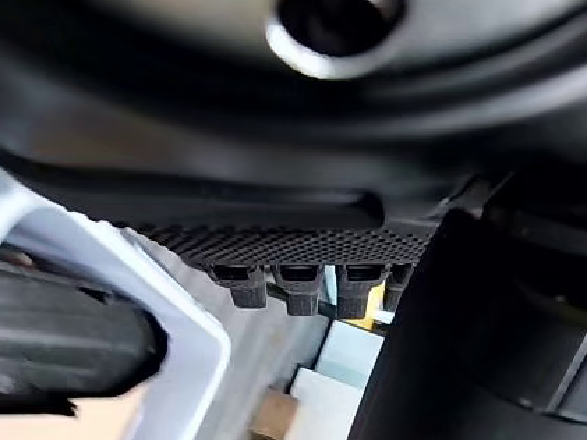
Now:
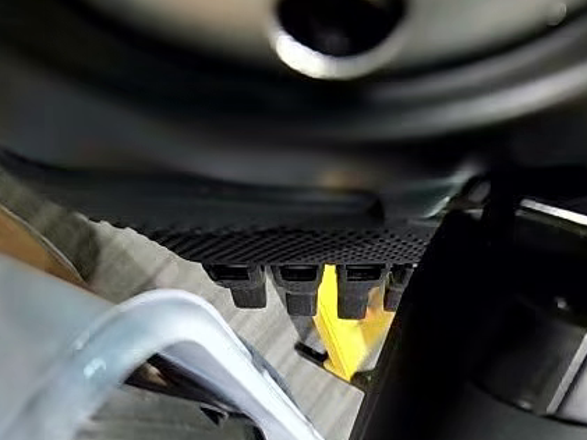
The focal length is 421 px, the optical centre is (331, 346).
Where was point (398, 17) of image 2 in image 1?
on the gripper
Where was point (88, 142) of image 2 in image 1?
on the gripper
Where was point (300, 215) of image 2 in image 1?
on the gripper
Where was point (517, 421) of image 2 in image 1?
on the gripper
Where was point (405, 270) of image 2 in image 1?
on the gripper
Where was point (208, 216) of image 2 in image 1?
on the gripper
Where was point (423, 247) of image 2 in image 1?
on the gripper
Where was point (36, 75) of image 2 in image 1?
on the gripper
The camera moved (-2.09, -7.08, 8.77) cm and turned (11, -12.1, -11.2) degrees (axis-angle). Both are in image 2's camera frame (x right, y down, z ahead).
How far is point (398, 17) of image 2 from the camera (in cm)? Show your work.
Match in image 1: it moves with the camera, so can't triangulate
Depth by eye ≈ 3.9 cm
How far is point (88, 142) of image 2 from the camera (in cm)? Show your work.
Match in image 1: it moves with the camera, so can't triangulate
Depth by eye ≈ 5.2 cm
